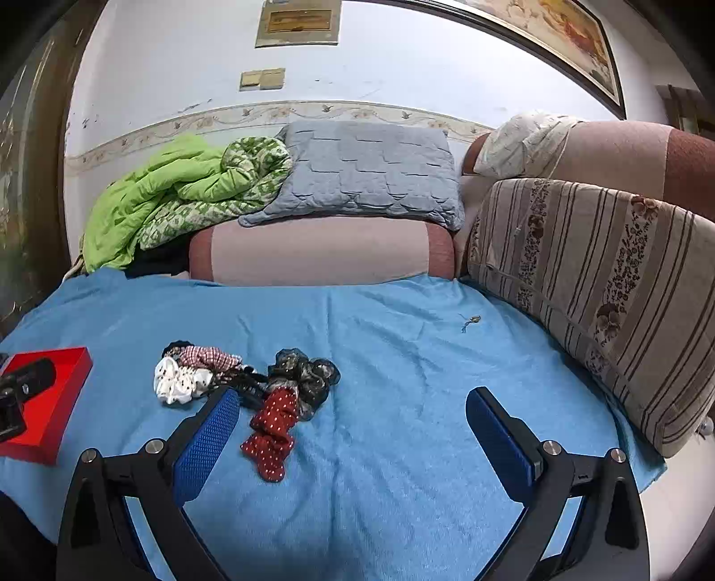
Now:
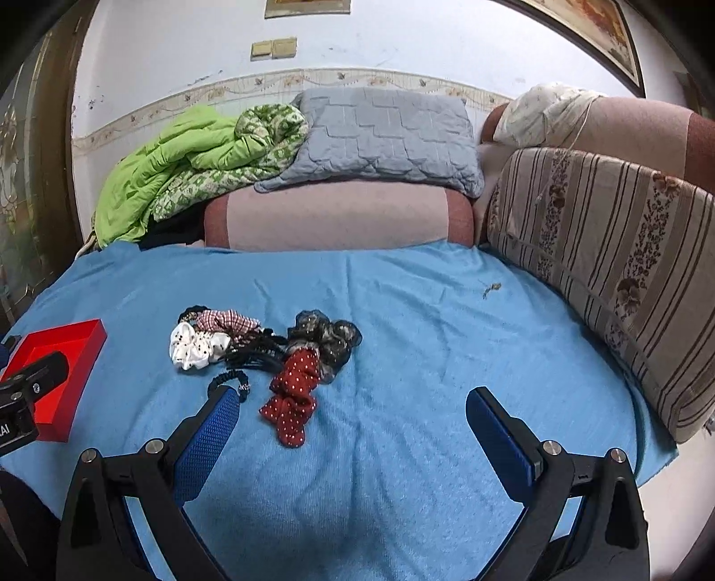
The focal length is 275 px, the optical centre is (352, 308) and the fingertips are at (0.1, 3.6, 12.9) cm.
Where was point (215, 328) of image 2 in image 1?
[197, 364]
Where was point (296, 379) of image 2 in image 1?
[274, 419]
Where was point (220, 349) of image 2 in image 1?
[203, 385]
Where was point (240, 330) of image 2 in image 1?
[222, 367]
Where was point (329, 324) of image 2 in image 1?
[307, 363]
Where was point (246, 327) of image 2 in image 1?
[228, 364]
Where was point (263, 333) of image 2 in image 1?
[244, 371]
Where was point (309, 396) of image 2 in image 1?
[286, 435]
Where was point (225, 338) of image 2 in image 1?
[208, 374]
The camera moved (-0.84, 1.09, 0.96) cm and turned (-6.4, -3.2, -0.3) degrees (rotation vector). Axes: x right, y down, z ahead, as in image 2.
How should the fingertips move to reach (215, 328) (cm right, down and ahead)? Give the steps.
Same point in image 1: (197, 364)
Lens distortion: too large to triangulate
Estimated depth ≈ 32.6 cm
Right of the camera ≈ -17.9 cm
Down from the camera ≈ 2.6 cm
Offset = (right, down, depth) - fingertips = (-17.9, 2.6, 32.6) - (0.1, 3.6, 12.9) = (-18.0, -1.0, 19.7) cm
Would closing now pinch that exact spot? no
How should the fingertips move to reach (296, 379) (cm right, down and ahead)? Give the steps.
Same point in image 1: (274, 419)
Lens distortion: small
Corrected for the turn = (274, 419) rotated by (6.4, 3.2, 0.3) degrees = (292, 383)
Disparity in x = 292 - 296 = -4 px, too small to triangulate
Estimated depth ≈ 24.4 cm
Right of the camera ≈ -5.2 cm
Down from the camera ≈ 6.6 cm
Offset = (right, down, depth) - fingertips = (-5.2, 6.6, 24.4) - (0.1, 3.6, 12.9) = (-5.3, 3.0, 11.5) cm
Would closing now pinch that exact spot? no
